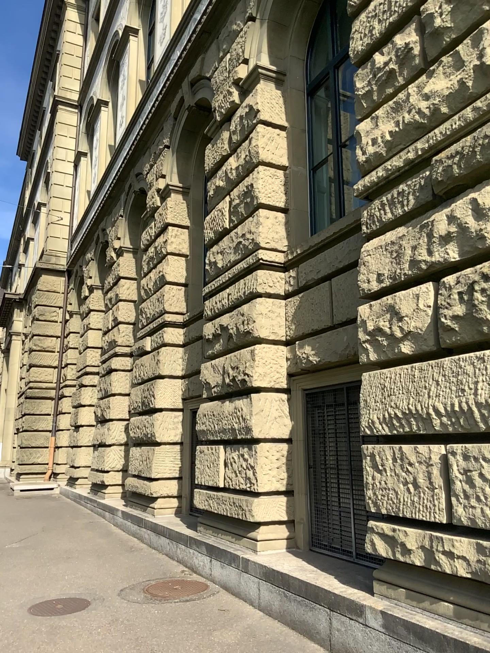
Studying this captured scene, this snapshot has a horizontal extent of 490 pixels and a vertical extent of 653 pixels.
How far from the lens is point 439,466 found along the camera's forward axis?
10.5 feet

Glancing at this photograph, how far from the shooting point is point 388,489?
142 inches

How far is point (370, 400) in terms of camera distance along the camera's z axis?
3.84m

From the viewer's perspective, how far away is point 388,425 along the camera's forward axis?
365cm

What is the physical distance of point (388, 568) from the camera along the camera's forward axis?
3.53m

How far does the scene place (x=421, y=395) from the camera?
3.41 metres

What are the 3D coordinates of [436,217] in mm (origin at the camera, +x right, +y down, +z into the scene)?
(1239, -661, 3504)

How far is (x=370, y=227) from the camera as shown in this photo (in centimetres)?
427

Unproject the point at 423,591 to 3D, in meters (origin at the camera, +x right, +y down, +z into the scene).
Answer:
(1.09, 1.65, 3.29)

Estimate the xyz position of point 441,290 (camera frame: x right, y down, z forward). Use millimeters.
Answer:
(1217, -177, 3354)

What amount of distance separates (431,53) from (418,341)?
201cm

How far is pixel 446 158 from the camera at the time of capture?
353cm

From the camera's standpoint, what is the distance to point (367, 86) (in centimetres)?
431

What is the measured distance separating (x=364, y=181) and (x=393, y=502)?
7.82 feet
